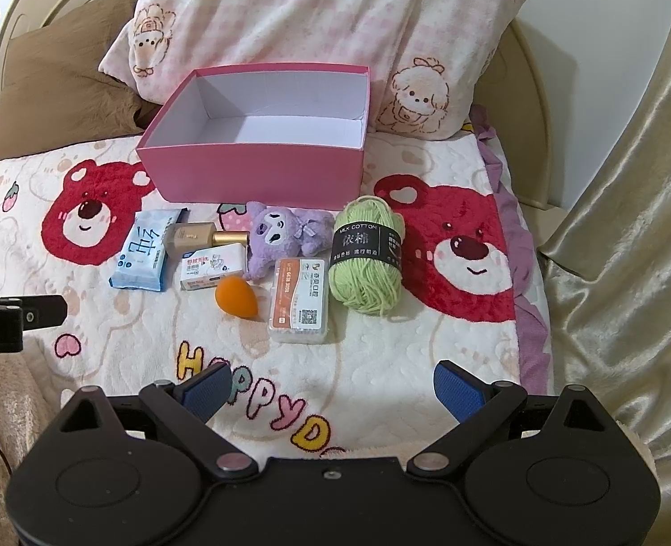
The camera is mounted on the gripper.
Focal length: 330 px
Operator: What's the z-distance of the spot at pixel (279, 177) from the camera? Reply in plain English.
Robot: From the viewpoint of this photo, the spot at pixel (279, 177) is 406 mm away.
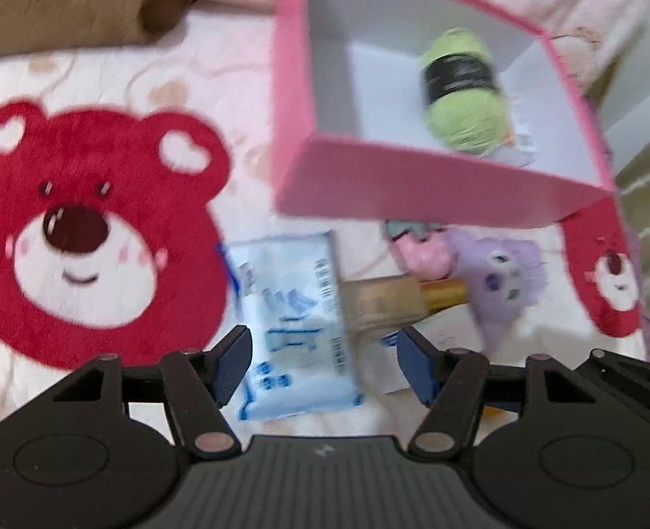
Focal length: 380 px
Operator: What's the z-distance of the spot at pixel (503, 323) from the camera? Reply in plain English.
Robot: From the viewpoint of this photo, the spot at pixel (503, 323) is 282 mm away.
